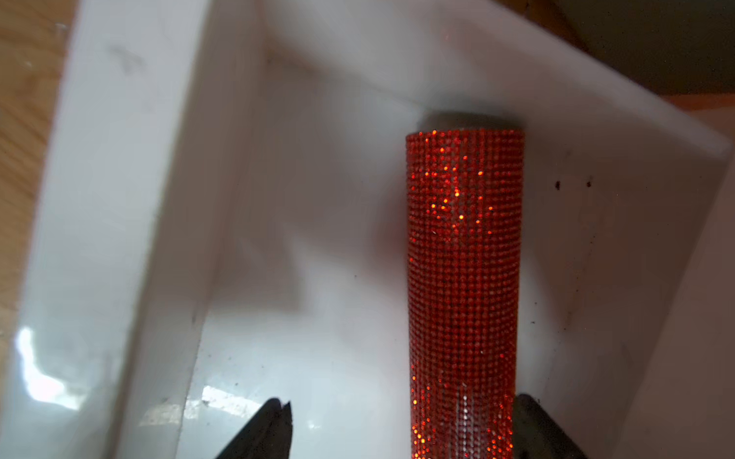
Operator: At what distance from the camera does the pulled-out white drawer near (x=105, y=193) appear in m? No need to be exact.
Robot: 0.06
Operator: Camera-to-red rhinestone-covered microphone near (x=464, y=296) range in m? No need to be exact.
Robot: 0.10
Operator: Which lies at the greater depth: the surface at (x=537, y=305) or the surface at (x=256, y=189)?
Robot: surface at (x=537, y=305)
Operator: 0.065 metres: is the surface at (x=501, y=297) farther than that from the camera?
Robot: yes
